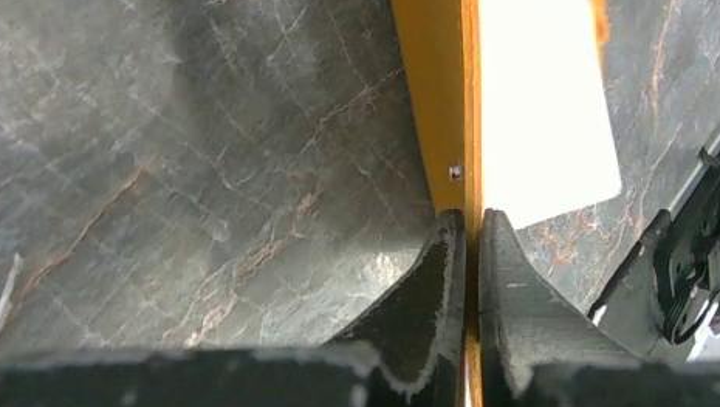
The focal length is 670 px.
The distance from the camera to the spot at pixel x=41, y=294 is 0.143 metres.
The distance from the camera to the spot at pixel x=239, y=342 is 0.176 metres.
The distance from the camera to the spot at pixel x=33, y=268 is 0.141 metres.
